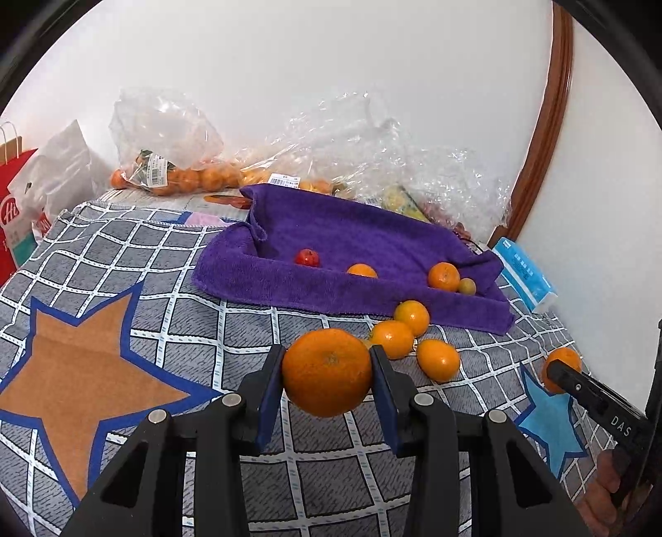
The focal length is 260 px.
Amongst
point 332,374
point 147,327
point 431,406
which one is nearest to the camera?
point 431,406

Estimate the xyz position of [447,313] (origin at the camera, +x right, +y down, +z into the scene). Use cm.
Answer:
(12.7, 2.7, 24.6)

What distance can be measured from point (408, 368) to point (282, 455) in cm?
12.4

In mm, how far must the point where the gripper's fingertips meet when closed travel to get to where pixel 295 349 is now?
36

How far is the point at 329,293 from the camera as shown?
210mm

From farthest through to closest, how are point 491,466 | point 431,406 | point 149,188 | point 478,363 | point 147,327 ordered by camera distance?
point 149,188, point 478,363, point 147,327, point 431,406, point 491,466

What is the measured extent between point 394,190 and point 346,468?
437 mm

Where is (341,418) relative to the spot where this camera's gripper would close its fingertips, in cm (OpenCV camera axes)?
(0.9, 4.7, 1.3)

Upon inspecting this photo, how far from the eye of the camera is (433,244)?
1.338ft

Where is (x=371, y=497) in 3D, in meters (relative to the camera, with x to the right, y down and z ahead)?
(0.024, 0.114, 0.101)

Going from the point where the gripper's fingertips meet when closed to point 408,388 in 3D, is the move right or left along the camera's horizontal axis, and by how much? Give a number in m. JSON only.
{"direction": "right", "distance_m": 0.028}

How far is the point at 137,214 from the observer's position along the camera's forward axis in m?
0.244

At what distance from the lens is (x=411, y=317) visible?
213 millimetres

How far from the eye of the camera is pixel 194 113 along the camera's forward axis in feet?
0.805

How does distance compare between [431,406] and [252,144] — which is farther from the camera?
[252,144]

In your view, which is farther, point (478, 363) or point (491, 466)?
point (478, 363)

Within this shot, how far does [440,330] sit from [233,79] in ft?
1.722

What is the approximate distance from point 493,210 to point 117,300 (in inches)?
26.93

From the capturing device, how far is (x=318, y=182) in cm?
40.5

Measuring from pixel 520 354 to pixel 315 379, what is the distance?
0.289m

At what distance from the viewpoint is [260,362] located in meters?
0.161

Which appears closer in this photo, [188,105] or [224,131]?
[188,105]

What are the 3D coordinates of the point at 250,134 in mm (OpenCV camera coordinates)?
(-146, -291, 404)

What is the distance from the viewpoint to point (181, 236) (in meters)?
0.248

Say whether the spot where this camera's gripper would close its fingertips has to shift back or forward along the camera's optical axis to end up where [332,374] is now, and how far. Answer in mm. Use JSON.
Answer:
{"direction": "back", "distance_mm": 41}

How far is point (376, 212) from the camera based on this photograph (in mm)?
387

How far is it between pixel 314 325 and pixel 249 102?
1.411 ft
